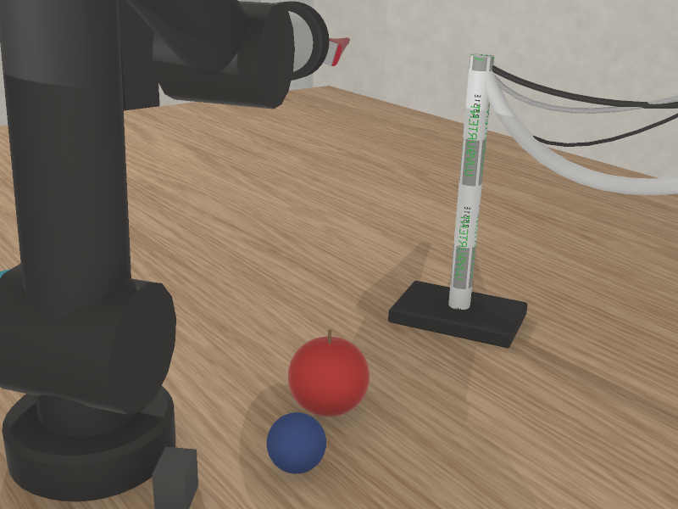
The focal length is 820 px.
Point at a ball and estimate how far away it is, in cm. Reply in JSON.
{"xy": [296, 443], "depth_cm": 52.4}
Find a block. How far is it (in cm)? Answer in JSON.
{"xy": [175, 478], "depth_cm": 49.6}
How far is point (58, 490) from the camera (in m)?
0.506
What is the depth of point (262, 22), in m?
0.634
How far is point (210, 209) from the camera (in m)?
1.022
